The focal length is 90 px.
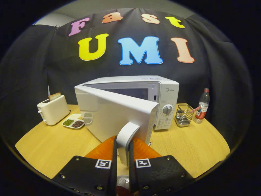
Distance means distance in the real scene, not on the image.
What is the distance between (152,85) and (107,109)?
196mm

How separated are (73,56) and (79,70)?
184 mm

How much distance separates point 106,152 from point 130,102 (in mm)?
86

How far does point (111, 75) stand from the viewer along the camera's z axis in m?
0.690

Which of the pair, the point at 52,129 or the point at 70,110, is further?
the point at 70,110

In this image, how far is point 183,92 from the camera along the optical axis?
0.624m

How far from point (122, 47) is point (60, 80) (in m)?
0.697

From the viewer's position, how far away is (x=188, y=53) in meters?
0.519

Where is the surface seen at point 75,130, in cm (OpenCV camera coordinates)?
(-27.7, 19.0, 36.0)

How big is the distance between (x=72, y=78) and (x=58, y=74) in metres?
0.194

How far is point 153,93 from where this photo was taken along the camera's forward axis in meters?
0.310

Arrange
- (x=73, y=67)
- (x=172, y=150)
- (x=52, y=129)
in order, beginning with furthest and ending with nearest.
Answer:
1. (x=73, y=67)
2. (x=52, y=129)
3. (x=172, y=150)

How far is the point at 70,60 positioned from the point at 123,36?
1.819 feet

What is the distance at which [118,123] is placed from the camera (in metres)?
0.154

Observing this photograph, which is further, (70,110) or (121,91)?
(70,110)

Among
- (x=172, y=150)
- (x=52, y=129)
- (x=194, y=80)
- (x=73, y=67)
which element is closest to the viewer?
(x=172, y=150)

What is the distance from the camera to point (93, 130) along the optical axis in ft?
0.929

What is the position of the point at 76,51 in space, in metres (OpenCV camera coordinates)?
(-0.496, -0.521, 0.617)

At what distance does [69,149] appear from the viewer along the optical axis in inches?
9.17

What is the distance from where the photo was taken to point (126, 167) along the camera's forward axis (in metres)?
0.184

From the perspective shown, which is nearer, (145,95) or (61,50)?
(145,95)

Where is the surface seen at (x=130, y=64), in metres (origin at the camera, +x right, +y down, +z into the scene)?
(0.003, -0.297, 0.649)

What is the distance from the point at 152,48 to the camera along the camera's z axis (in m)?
0.581
